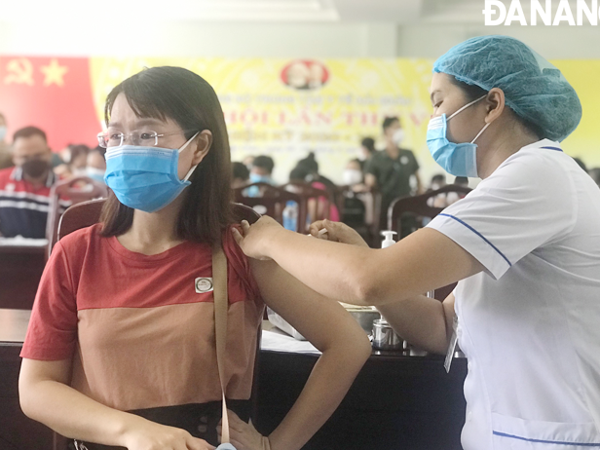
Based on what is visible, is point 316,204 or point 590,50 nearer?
point 316,204

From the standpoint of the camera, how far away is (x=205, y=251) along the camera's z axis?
3.74 ft

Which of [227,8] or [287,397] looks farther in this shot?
[227,8]

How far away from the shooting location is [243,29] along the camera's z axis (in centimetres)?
803

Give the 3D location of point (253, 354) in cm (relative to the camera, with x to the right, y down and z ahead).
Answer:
(-9, 24, 115)

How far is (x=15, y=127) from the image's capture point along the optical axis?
25.1 feet

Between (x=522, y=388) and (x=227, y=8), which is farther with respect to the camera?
(x=227, y=8)

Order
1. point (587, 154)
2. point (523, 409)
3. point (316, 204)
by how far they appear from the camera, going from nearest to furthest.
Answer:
1. point (523, 409)
2. point (316, 204)
3. point (587, 154)

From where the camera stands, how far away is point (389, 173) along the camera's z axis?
6455 mm

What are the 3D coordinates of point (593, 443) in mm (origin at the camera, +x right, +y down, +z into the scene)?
(457, 340, 963)

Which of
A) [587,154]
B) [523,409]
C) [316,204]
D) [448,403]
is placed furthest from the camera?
[587,154]

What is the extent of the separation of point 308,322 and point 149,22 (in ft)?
25.6

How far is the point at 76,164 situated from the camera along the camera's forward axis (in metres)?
6.74

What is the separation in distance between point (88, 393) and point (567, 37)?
8.02m

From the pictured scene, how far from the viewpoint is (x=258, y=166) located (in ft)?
21.3

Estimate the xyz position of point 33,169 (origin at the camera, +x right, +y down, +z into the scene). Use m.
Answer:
(-1.90, -0.39, 4.47)

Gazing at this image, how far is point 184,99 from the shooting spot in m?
1.12

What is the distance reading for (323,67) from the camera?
7332 millimetres

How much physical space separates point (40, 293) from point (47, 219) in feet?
10.9

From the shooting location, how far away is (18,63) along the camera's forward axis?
7469 millimetres

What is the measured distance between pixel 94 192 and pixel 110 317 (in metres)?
2.54

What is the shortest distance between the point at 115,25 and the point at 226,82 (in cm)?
194

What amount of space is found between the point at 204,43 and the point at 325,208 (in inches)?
189
